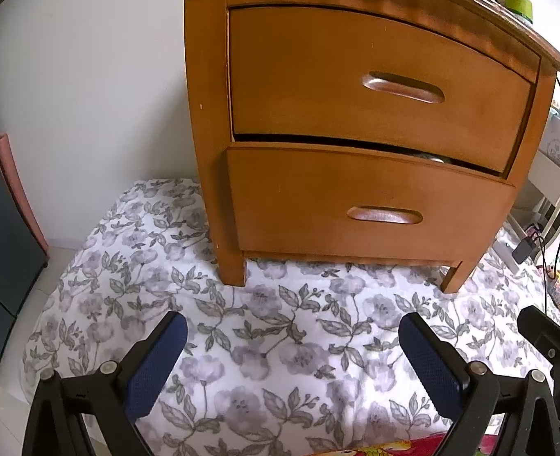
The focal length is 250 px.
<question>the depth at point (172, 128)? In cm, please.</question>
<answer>Roughly 78.8cm</answer>
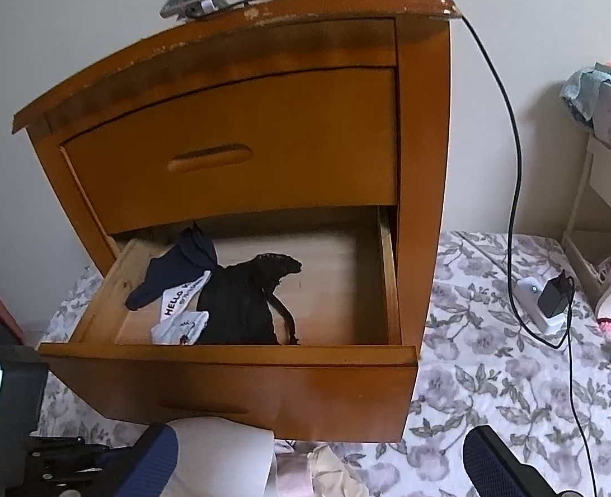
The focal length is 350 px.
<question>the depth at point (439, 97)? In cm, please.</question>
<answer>Roughly 26.7cm</answer>
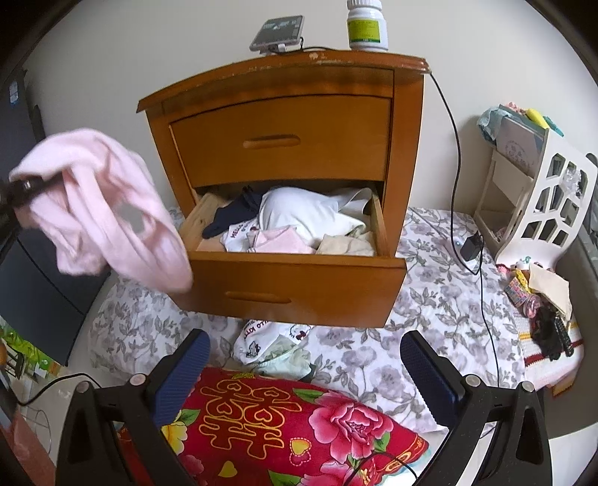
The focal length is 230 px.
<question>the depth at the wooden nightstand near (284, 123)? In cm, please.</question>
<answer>Roughly 31.0cm</answer>
